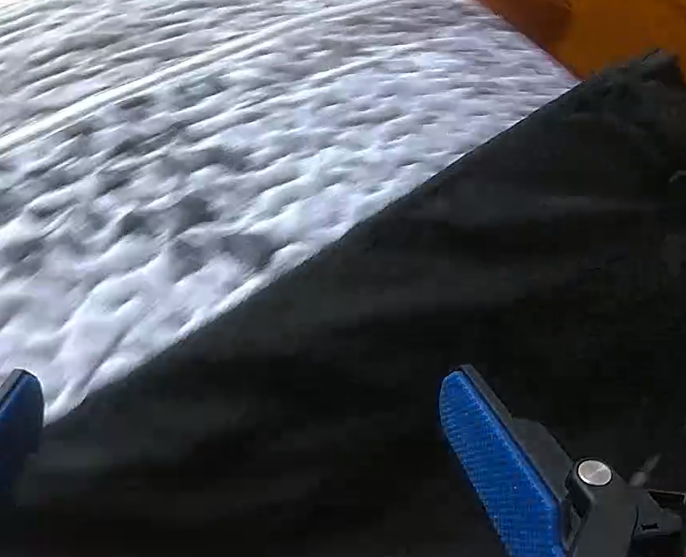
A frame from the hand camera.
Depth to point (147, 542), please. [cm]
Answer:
15.9
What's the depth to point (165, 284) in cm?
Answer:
22.3
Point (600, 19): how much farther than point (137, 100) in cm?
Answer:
97.1
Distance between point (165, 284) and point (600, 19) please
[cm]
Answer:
158.3
